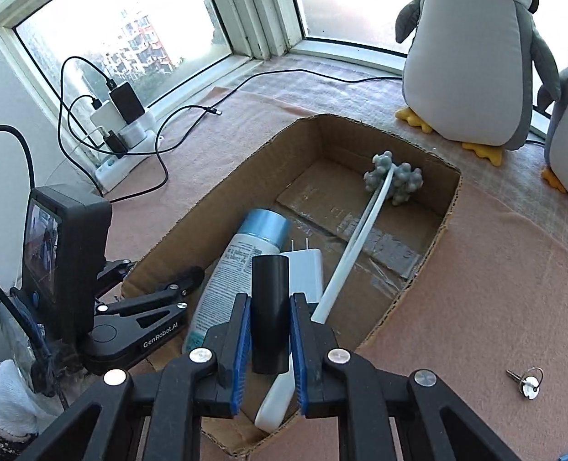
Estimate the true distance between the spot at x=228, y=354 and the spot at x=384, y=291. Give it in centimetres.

16.8

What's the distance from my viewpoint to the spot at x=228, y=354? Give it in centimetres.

8.1

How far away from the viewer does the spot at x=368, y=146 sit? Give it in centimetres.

25.6

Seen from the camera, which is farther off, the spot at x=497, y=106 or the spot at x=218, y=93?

spot at x=218, y=93

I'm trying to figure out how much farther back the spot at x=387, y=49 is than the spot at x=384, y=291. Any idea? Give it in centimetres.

19.0

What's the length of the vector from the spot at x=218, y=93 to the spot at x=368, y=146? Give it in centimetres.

34.5

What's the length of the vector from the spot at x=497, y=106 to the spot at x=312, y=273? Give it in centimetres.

26.9

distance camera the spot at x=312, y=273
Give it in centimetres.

21.6

